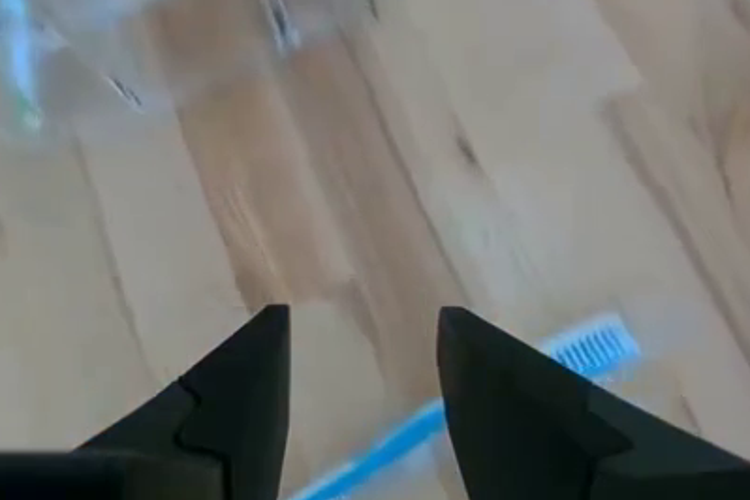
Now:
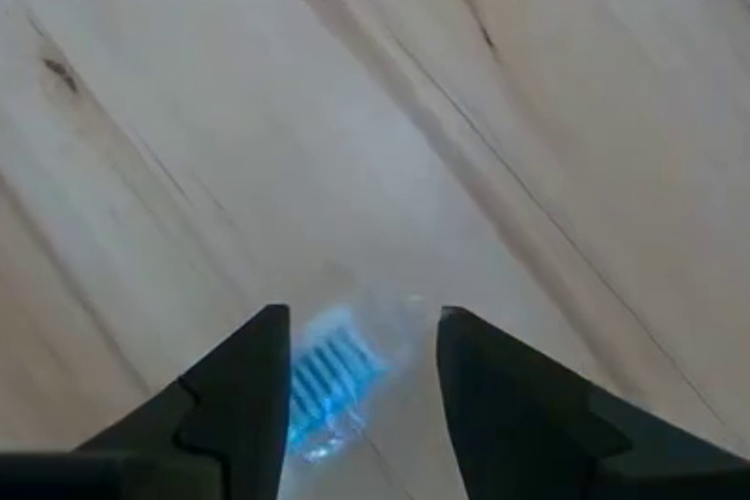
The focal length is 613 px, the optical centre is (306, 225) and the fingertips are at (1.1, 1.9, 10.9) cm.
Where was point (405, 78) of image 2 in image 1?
[670, 199]
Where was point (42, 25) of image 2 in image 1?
[460, 121]
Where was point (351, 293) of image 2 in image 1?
[620, 308]
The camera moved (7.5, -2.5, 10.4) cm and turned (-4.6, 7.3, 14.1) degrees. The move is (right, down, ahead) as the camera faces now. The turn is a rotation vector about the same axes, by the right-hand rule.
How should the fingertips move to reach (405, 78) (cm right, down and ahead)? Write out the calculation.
Match in image 1: (670, 199)
Lens distortion: small
Without the rotation = (670, 199) rotated by (4.6, -7.3, -14.1) degrees = (554, 79)
Shift in x = 554 − 405 = 149 px
Pixels from centre = 554 − 306 = 248 px
Depth = (focal length × move right − pixels from centre × move ahead) / shift = (613 × 7.5 − 248 × 10.4) / 149 = (4597.5 − 2579.2) / 149 = 2018.3 / 149 = 13.5 cm
Right of the camera = (x − centre x) × depth / focal length = (405 − 306) × 13.5 / 613 = 2.2 cm
Down from the camera = (y − centre y) × depth / focal length = (78 − 225) × 13.5 / 613 = -3.2 cm
From the fingertips = (right, down, depth) − fingertips = (2.2, -3.2, 13.5) − (1.1, 1.9, 10.9) = (1.1, -5.1, 2.6) cm
Between the fingers? no
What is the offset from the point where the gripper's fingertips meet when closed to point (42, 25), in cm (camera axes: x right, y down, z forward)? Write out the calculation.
Match in image 1: (460, 121)
Lens distortion: small
Without the rotation = (460, 121) rotated by (4.6, -7.3, -14.1) degrees = (346, 48)
Shift in x = 346 − 42 = 304 px
Pixels from centre = 346 − 306 = 40 px
Depth = (focal length × move right − pixels from centre × move ahead) / shift = (613 × 7.5 − 40 × 10.4) / 304 = (4597.5 − 416) / 304 = 4181.5 / 304 = 13.8 cm
Right of the camera = (x − centre x) × depth / focal length = (42 − 306) × 13.8 / 613 = -5.9 cm
Down from the camera = (y − centre y) × depth / focal length = (25 − 225) × 13.8 / 613 = -4.5 cm
From the fingertips = (right, down, depth) − fingertips = (-5.9, -4.5, 13.8) − (1.1, 1.9, 10.9) = (-7.0, -6.4, 2.9) cm
Between the fingers? no
